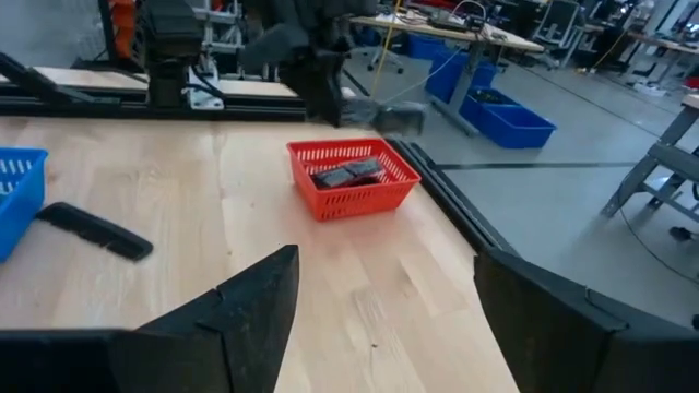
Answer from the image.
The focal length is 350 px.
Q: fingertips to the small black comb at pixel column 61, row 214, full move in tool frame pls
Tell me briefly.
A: You'd move 30.9 centimeters left, 8.6 centimeters down and 23.4 centimeters forward.
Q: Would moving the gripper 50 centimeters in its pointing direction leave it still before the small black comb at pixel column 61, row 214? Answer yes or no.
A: no
